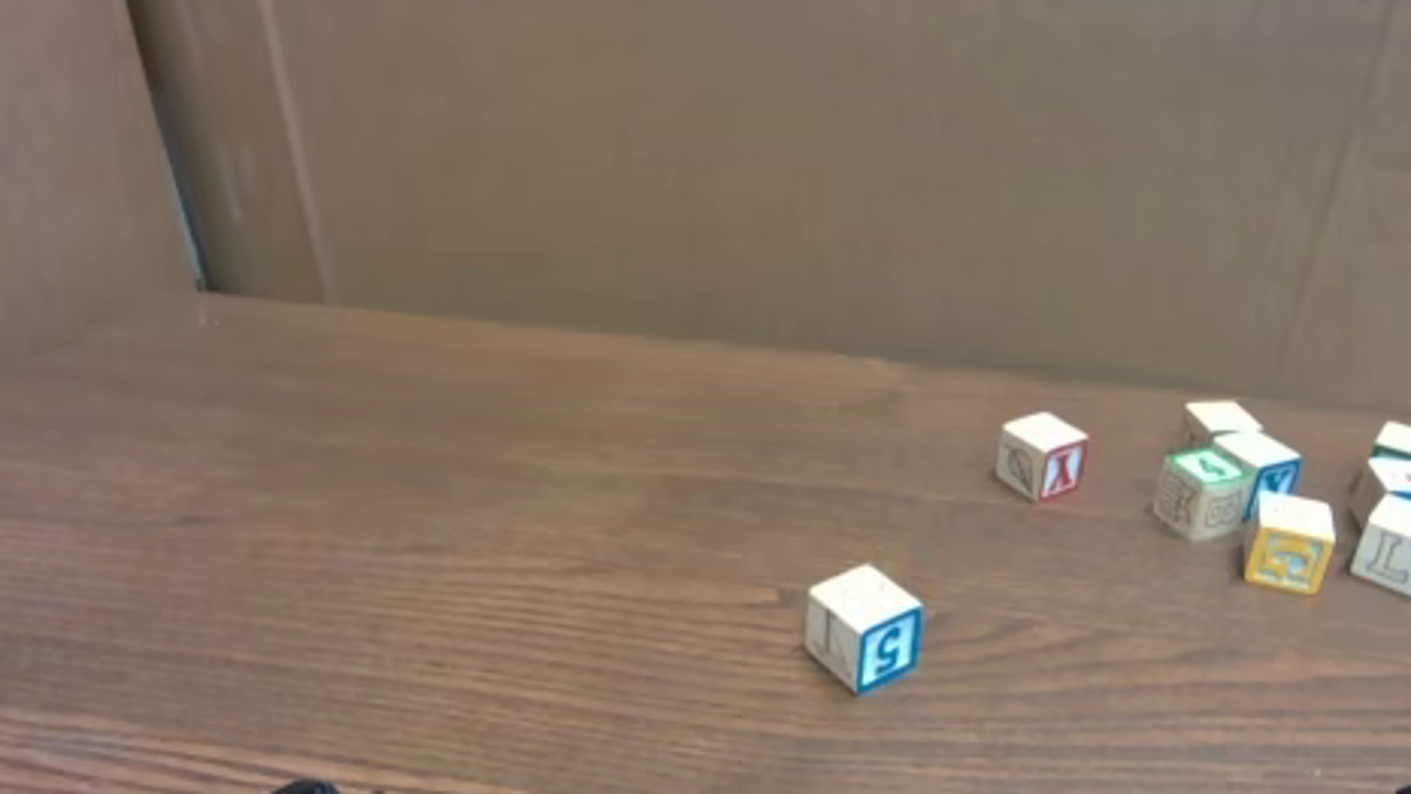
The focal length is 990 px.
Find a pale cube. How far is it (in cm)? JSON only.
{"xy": [1043, 447], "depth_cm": 46.6}
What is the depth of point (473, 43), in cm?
59.0
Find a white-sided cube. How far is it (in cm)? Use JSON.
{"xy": [861, 613], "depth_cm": 34.8}
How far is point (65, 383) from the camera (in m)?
0.548
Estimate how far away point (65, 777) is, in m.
0.307
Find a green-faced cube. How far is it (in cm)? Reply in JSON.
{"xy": [1206, 486], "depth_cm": 44.2}
